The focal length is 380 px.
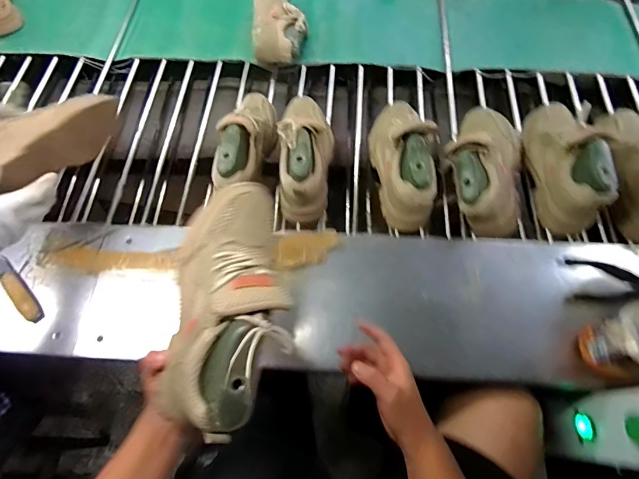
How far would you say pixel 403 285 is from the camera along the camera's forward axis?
2.182 feet

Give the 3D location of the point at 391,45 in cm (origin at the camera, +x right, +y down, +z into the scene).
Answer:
(18.9, -51.1, 98.7)

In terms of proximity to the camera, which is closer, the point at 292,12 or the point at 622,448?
the point at 622,448

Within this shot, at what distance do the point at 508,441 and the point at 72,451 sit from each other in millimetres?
1156

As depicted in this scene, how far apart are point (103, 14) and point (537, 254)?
1282mm

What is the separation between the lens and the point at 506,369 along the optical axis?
23.65 inches

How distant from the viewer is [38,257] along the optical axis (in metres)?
0.708

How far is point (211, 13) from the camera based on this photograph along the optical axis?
3.540 ft

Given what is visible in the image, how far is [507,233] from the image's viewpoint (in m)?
0.713

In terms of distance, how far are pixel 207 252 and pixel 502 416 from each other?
49.1 centimetres

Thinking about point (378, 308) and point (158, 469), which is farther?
point (378, 308)

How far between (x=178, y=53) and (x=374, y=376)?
1017mm

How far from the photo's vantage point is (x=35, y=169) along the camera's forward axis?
627 mm

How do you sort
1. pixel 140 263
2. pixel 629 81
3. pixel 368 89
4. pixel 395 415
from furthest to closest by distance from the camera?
pixel 368 89 → pixel 629 81 → pixel 140 263 → pixel 395 415

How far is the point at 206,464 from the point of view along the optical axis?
0.587 meters

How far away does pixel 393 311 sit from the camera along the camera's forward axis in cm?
66.0

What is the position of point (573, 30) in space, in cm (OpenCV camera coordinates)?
(68.9, -56.7, 101.9)

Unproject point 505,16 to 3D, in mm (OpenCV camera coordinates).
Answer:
(522, -625, 1053)

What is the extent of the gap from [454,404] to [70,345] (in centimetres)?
65.0

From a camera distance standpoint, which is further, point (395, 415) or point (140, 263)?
point (140, 263)

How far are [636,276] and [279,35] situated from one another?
889 mm

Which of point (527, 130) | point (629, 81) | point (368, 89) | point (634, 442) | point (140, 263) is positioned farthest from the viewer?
point (368, 89)

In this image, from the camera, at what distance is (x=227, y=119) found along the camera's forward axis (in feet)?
2.286
